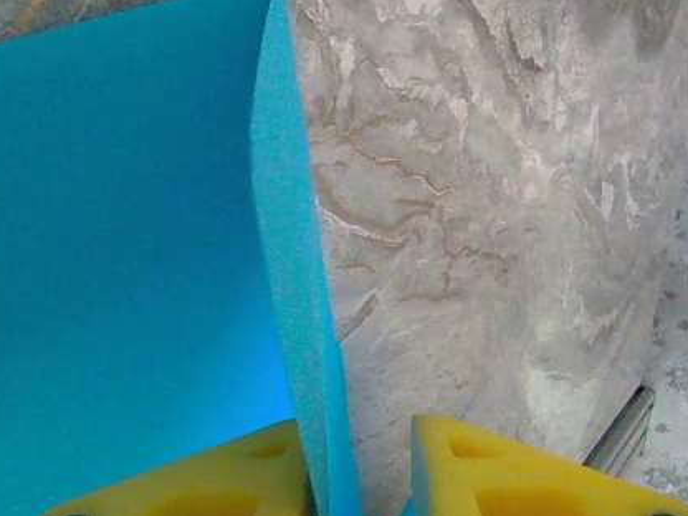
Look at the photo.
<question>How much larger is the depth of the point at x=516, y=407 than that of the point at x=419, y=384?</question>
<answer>It's 0.093 m deeper.</answer>
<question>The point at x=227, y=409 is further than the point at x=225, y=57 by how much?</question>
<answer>Estimated 0.024 m.</answer>
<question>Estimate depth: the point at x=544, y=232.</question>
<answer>Looks like 0.290 m.</answer>
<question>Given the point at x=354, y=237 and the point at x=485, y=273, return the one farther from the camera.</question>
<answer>The point at x=485, y=273 is the more distant one.</answer>
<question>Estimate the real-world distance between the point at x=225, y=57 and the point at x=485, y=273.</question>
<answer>Around 0.161 m.</answer>
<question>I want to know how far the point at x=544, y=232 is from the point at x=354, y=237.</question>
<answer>Close to 0.147 m.</answer>
